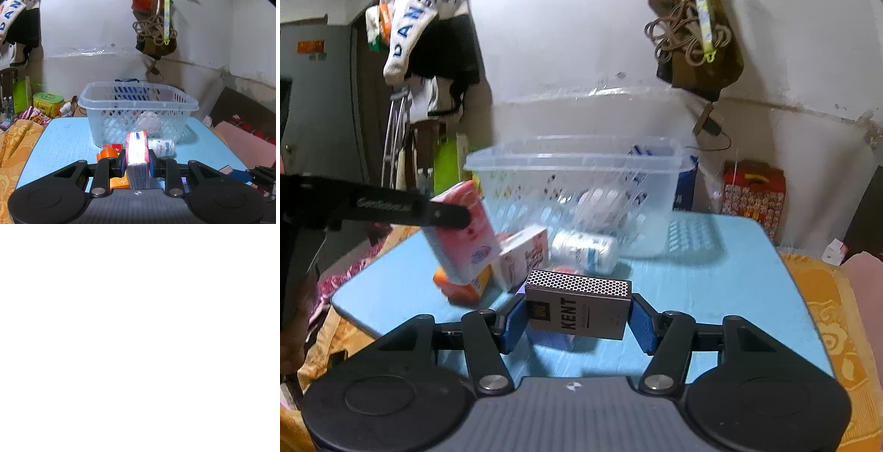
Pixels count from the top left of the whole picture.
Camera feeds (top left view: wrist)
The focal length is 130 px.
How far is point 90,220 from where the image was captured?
33 millimetres

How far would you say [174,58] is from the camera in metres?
1.049

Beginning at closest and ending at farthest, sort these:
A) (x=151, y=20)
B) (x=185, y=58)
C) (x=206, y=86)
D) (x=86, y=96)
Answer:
(x=86, y=96) < (x=151, y=20) < (x=185, y=58) < (x=206, y=86)

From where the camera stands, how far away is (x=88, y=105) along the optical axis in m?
0.236

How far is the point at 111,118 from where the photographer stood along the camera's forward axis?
265 mm

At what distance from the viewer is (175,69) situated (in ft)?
3.581

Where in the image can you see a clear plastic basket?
(137, 105)

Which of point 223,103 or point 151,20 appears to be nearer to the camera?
point 151,20

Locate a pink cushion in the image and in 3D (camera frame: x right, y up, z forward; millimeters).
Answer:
[246,145], at (718, -204, 622)

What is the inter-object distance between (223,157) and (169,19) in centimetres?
78.5

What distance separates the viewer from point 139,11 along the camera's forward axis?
0.816m

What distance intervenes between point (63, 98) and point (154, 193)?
1.157 meters

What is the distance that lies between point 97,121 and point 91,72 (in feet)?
2.823

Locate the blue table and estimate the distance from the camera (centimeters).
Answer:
(66, 138), 32.0 centimeters

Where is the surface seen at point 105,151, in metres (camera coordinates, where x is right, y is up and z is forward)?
(-0.058, -0.069, 0.223)

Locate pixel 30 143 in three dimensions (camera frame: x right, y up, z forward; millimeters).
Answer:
(-563, -155, 500)

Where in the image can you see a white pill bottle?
[161,147]

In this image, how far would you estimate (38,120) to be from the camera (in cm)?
75.4

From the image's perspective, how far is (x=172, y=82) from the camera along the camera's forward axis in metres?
1.138

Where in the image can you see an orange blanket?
(13, 147)

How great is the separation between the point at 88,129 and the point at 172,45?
0.768 m

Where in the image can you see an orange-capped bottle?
(108, 153)
